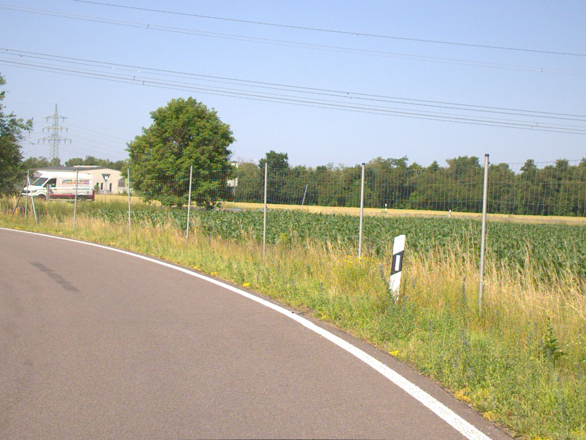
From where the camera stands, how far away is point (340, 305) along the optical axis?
15553 millimetres

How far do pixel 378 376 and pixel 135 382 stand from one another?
202 cm

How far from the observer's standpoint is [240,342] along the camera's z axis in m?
12.8

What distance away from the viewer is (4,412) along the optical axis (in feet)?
29.1

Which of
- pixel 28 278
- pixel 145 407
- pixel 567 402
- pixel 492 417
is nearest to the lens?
pixel 567 402

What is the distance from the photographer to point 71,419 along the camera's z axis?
28.3 ft

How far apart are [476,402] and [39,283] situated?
1251cm

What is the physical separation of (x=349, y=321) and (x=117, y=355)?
133 inches

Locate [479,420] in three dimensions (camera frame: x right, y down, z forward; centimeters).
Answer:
(126, 134, 849)

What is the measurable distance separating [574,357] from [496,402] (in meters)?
2.46

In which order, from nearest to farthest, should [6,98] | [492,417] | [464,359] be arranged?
[492,417] → [464,359] → [6,98]

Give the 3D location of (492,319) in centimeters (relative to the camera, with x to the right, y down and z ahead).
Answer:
(211, 104, 1328)

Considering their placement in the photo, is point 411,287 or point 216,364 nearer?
point 216,364

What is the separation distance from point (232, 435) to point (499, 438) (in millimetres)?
1696

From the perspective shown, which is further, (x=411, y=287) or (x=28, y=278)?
(x=28, y=278)

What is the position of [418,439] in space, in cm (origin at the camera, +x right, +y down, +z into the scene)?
(79, 137, 787)

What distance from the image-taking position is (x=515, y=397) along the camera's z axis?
8802mm

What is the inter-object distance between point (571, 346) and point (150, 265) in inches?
546

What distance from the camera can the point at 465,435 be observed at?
26.1ft

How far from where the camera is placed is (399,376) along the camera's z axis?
34.6ft

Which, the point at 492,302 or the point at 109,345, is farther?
the point at 492,302

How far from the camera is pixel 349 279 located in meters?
18.5

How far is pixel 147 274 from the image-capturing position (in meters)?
22.2
